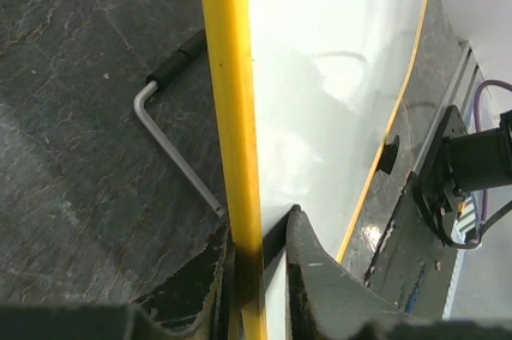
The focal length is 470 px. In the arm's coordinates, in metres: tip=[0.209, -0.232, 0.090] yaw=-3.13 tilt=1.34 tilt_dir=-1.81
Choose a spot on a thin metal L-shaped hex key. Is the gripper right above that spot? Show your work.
Thin metal L-shaped hex key: at (173, 149)
Spot straight below the gripper: (115, 256)
Error right in the picture ≈ 0.025 m
Error up in the picture ≈ 0.058 m
Picture right, in the arm's axes = (cos(yaw), sin(yaw)) = (cos(-3.13), sin(-3.13)) = (-1.000, -0.012)
Picture up, in the arm's axes = (-sin(yaw), cos(yaw)) = (0.012, -1.000)
Move = error right · picture right + error up · picture up = 0.025 · (-1.000, -0.012) + 0.058 · (0.012, -1.000) = (-0.024, -0.058) m
New position = tip + move = (0.209, -0.232) + (-0.024, -0.058) = (0.185, -0.290) m
Length of the move = √((-0.024)² + (-0.058)²) = 0.063 m
Lined up (within 0.02 m)? 0.063 ≥ 0.02, so no
